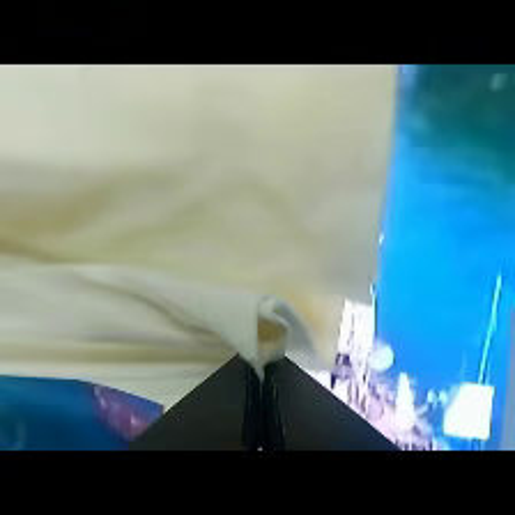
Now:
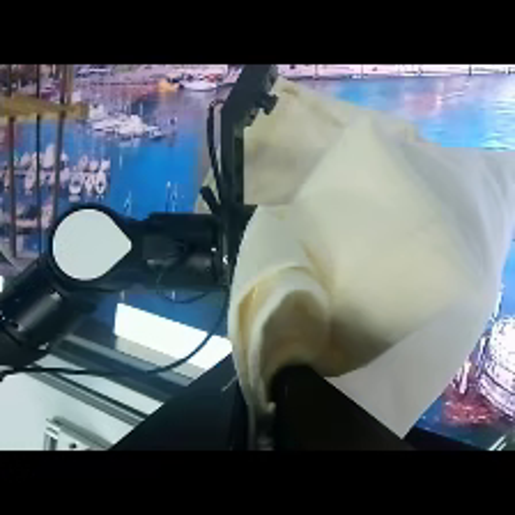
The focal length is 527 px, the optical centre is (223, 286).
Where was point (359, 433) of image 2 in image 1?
on the gripper
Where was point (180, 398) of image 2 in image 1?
on the gripper
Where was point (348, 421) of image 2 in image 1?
on the gripper
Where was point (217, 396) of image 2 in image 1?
on the gripper
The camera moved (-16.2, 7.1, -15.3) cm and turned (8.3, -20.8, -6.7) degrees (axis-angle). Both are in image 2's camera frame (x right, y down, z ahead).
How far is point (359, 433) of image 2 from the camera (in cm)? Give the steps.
In image 1: it moves with the camera, so can't triangulate
Estimated depth ~ 10.7 cm
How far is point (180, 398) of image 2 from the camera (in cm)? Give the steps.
In image 1: it moves with the camera, so can't triangulate
Estimated depth ~ 12.4 cm
